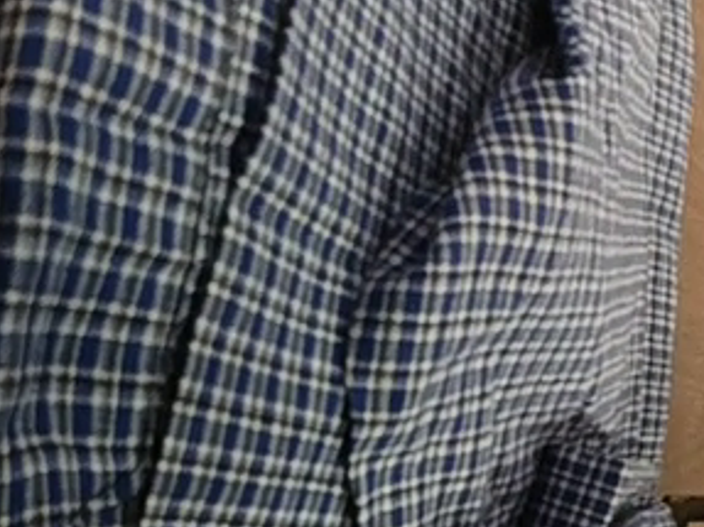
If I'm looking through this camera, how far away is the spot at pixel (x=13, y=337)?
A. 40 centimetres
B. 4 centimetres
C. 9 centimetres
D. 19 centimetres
C.
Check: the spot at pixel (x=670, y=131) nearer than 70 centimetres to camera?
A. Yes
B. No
A.
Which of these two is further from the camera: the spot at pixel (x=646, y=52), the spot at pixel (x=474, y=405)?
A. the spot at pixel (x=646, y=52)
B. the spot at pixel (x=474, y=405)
A.
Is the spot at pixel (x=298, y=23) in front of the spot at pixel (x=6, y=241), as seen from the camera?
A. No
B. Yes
A.
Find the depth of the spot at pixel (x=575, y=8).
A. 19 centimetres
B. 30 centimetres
A.
